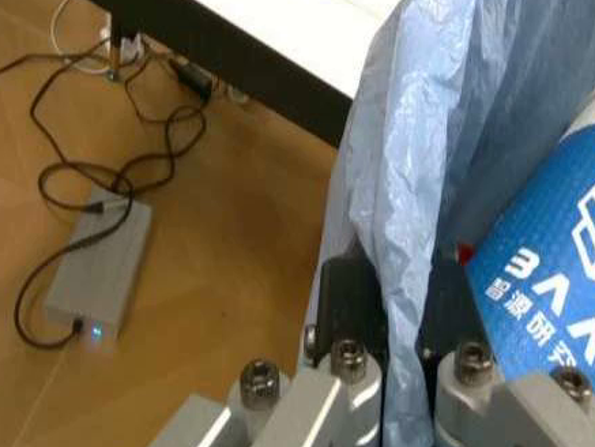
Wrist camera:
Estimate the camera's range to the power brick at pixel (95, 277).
approximately 96.5 cm
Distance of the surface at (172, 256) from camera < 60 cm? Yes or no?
no
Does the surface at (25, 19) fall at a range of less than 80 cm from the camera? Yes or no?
no
